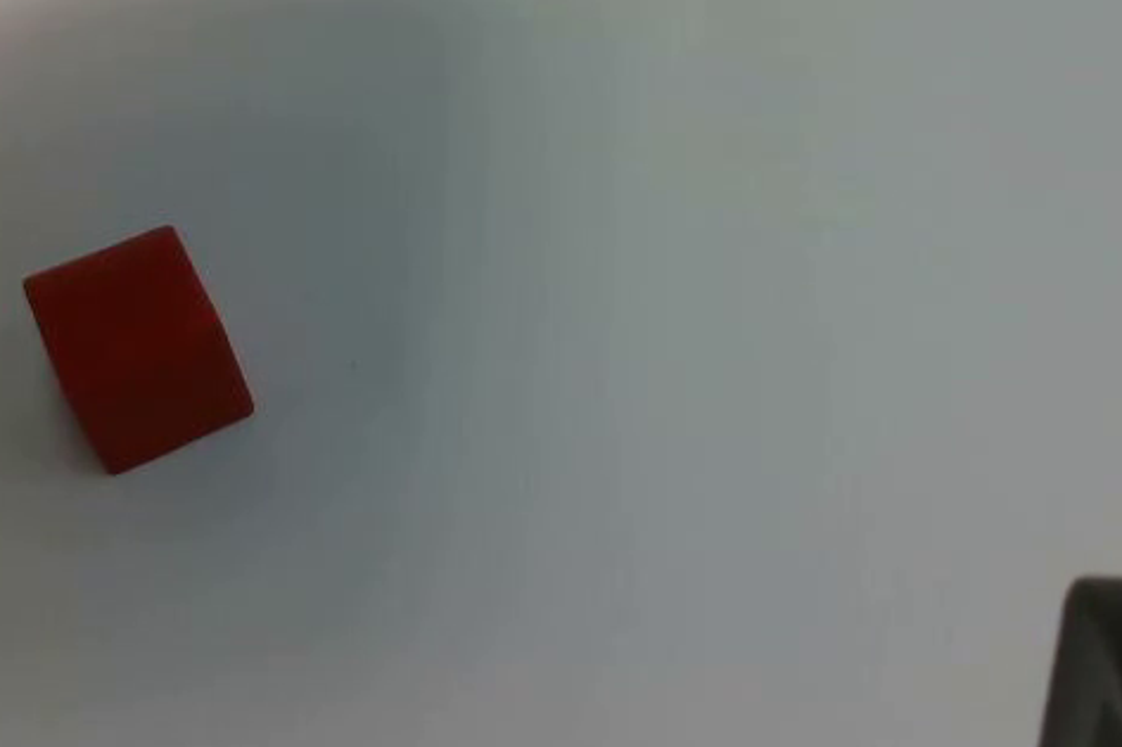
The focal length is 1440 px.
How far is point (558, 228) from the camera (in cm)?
53.3
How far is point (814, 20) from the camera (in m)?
0.604
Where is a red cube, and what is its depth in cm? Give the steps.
Location: (143, 359)
Opposite edges: (99, 251), (178, 447)
Apparent span = sqrt((178 - 99)**2 + (447 - 251)**2) = 211 px
Real span ~ 6.8 cm
Distance = focal length * real span / apparent span = 1440 * 6.8 / 211 = 46.4 cm
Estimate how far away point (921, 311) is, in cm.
50.0
